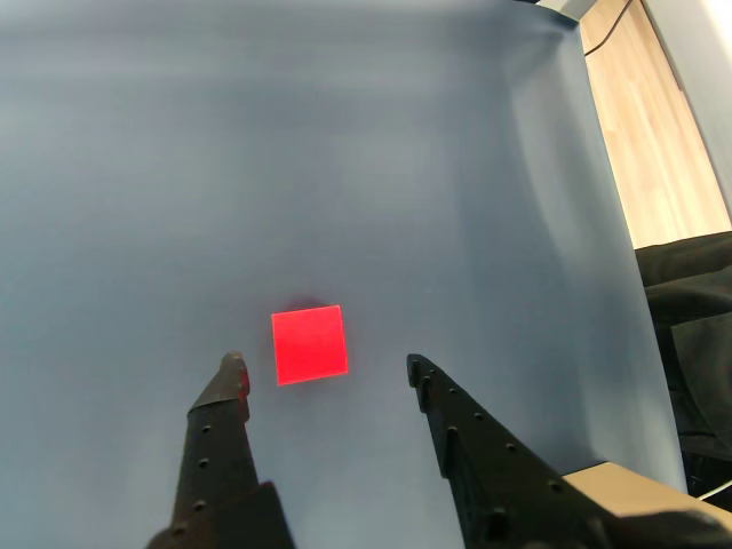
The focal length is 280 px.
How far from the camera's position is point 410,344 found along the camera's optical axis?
0.659ft

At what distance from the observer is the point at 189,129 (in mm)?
195

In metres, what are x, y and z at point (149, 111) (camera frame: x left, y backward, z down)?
(0.143, -0.192, -0.112)

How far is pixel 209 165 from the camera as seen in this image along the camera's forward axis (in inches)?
7.66

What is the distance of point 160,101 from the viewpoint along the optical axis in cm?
19.4

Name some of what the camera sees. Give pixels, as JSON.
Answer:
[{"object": "red cube", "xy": [310, 343]}]

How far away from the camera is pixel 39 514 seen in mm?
145

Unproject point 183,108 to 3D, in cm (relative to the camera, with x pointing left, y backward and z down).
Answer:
(12.2, -19.6, -11.7)

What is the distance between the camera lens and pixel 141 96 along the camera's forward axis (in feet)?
0.63

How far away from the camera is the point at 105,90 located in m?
0.19

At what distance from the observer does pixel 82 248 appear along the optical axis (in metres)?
0.17
